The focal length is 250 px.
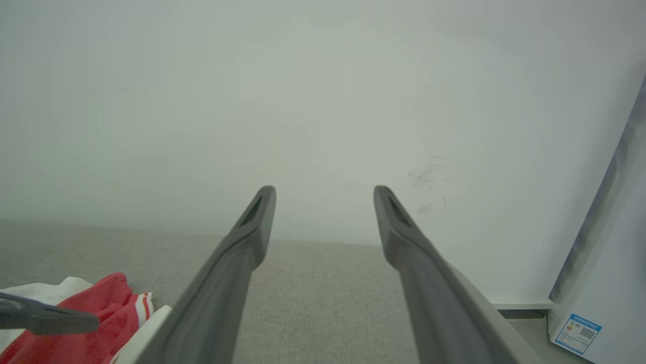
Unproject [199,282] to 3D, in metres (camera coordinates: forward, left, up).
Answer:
(0.066, 0.034, -0.028)

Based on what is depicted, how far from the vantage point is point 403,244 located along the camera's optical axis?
7.8cm

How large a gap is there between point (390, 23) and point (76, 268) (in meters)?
0.700

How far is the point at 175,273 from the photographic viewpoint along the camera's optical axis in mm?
342

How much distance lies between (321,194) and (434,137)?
1.032 ft

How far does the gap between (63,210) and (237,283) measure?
846 mm

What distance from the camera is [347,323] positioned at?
0.989 ft

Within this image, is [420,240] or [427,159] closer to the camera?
[420,240]

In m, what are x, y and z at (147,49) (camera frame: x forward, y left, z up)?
(0.514, 0.378, 0.281)

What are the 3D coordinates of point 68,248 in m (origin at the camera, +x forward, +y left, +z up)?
(0.366, 0.400, -0.109)

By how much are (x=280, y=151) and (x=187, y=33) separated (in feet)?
1.036

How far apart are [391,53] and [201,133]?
470 mm

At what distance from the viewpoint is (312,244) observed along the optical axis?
1.583 feet

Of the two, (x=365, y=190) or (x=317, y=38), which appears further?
(x=365, y=190)

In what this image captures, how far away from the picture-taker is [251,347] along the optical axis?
0.837 ft

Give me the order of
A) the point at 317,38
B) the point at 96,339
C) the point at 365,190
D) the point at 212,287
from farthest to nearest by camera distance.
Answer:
the point at 365,190 > the point at 317,38 > the point at 96,339 > the point at 212,287

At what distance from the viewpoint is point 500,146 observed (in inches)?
24.44

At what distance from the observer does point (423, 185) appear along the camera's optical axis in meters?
0.639

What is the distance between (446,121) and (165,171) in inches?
27.34

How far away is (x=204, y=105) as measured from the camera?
21.84 inches

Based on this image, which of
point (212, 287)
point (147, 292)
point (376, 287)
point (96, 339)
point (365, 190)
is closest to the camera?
point (212, 287)

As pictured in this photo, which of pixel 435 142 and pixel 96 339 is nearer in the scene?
pixel 96 339

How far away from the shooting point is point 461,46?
54.4 cm
